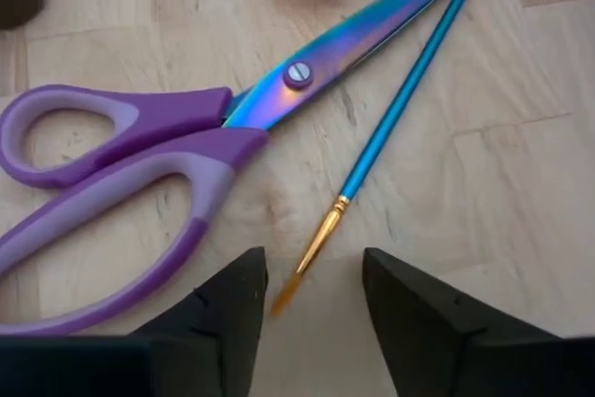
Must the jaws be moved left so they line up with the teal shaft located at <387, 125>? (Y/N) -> N
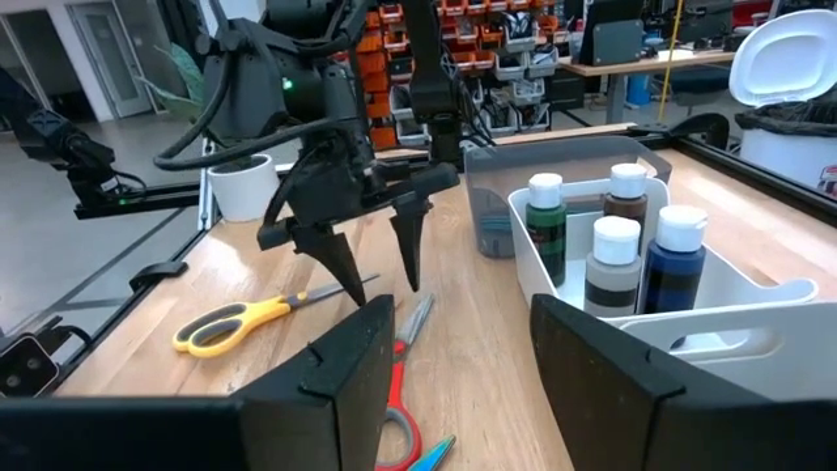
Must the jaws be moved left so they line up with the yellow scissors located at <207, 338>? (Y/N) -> Y
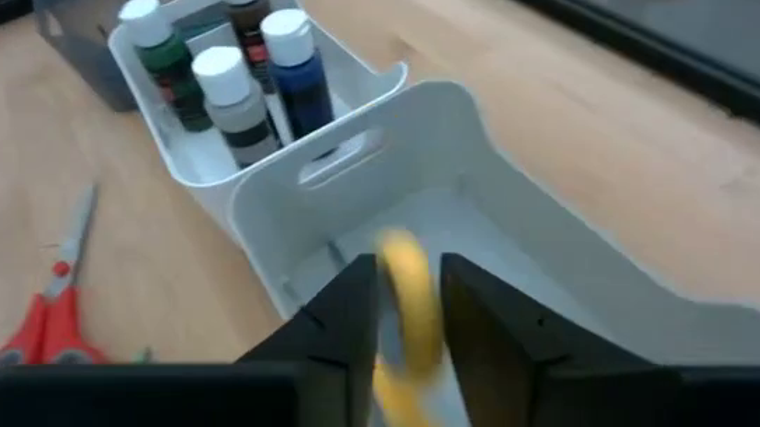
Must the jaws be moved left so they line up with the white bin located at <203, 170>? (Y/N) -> Y
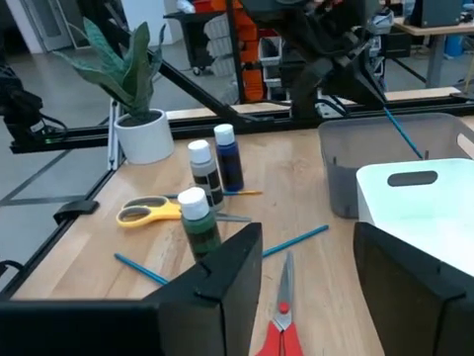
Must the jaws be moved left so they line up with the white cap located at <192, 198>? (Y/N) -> Y
